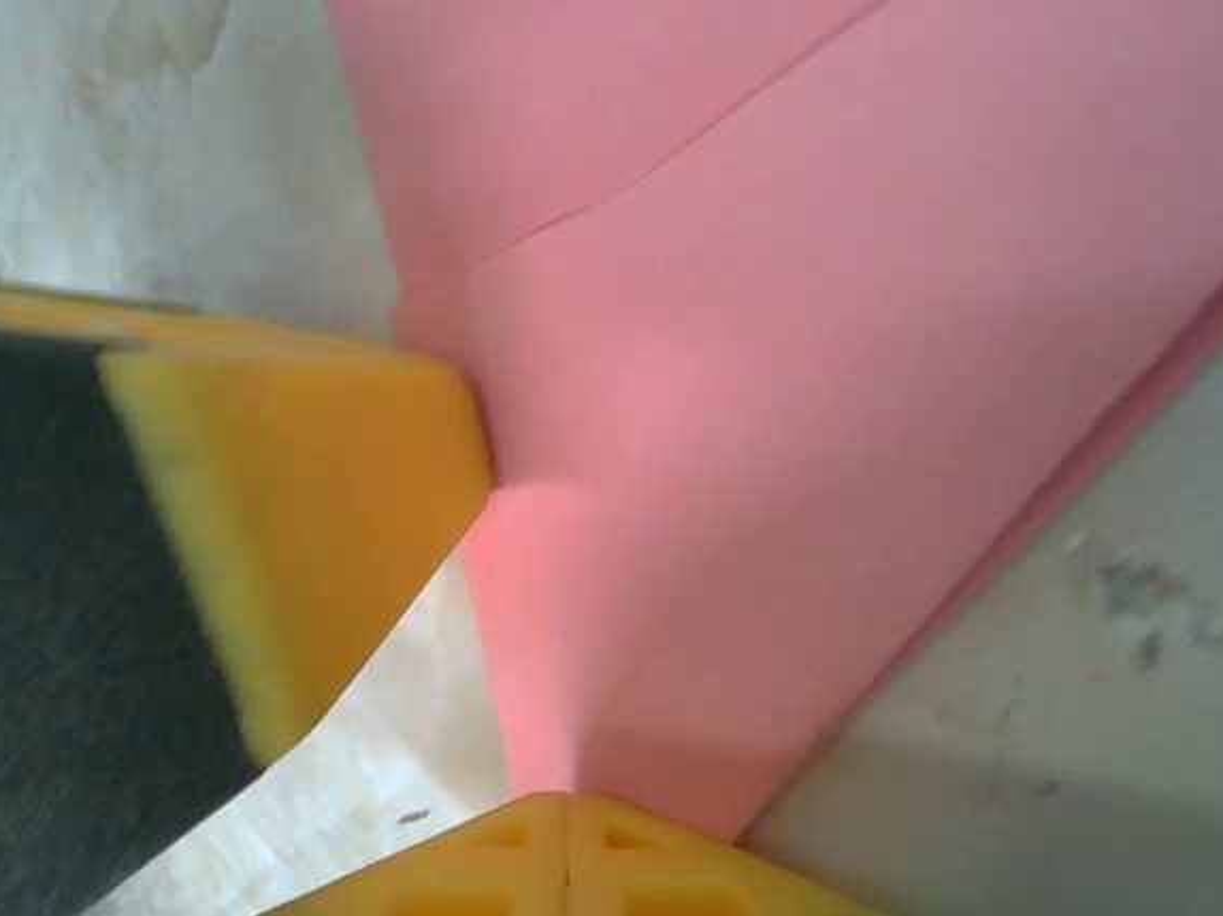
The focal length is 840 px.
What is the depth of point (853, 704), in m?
0.069
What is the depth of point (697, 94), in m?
0.065
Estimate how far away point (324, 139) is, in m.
0.101
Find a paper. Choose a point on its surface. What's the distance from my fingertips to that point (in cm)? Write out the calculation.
Where the fingertips would meet: at (573, 836), depth ≈ 9.3 cm
Paper: at (787, 378), depth ≈ 6.6 cm
Forward = object depth − fingertip depth = 6.6 − 9.3 = -2.7 cm
Right of the fingertips ≈ 1.7 cm
Down from the fingertips ≈ -4.7 cm
Distance = √(forward² + right² + down²) = √((-2.7)² + 1.7² + (-4.7)²) = 5.7 cm
